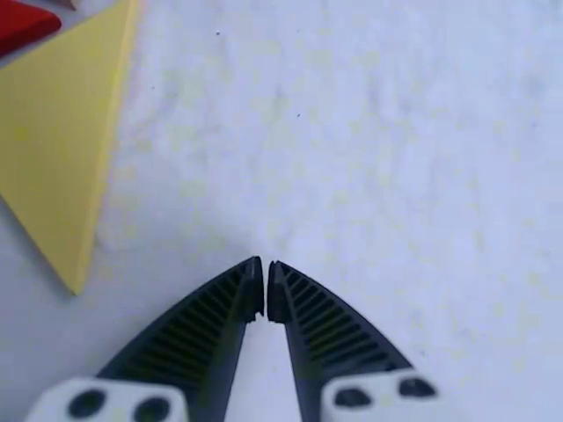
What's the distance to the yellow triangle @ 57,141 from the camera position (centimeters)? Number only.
12.1
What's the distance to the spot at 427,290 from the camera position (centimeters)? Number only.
14.9
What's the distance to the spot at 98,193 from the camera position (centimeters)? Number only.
12.5
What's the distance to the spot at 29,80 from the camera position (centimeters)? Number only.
12.2
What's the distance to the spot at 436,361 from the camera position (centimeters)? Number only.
14.8
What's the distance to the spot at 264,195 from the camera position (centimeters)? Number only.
14.0
